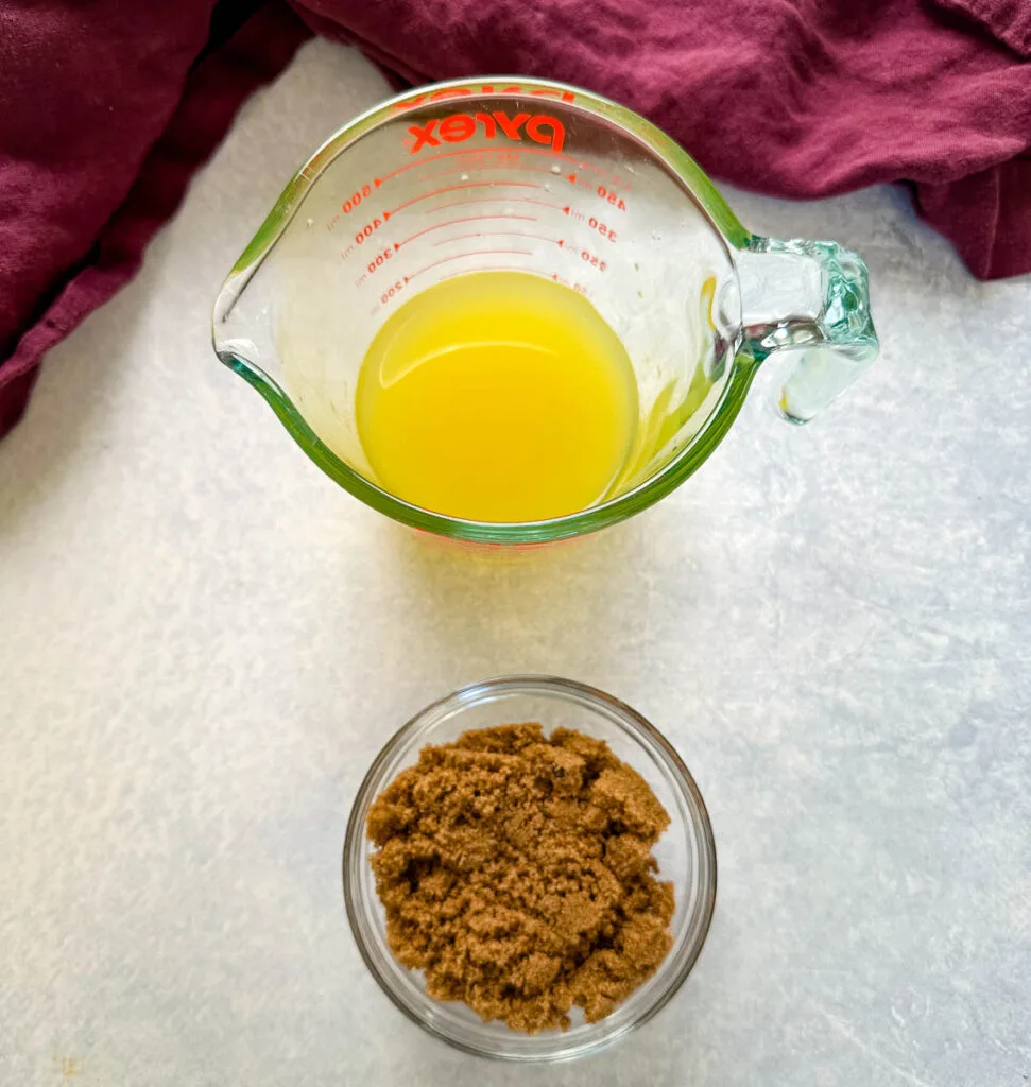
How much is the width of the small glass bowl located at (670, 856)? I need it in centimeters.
11 centimetres

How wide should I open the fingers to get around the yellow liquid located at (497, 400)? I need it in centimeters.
8 centimetres

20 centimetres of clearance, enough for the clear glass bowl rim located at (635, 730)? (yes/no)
yes

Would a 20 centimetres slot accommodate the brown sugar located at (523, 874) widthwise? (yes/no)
yes

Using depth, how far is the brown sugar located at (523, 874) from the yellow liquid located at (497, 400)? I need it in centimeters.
14 centimetres

